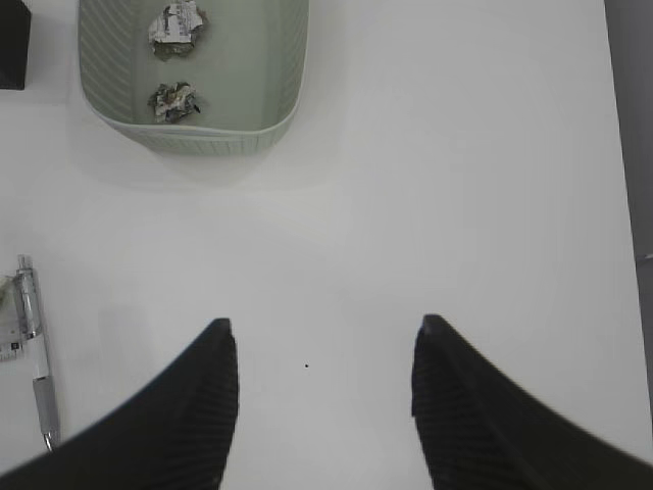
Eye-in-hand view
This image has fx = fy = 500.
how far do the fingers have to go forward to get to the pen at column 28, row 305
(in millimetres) 233 millimetres
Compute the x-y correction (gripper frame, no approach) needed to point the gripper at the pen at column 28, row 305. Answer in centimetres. left 22.3 centimetres, down 14.2 centimetres
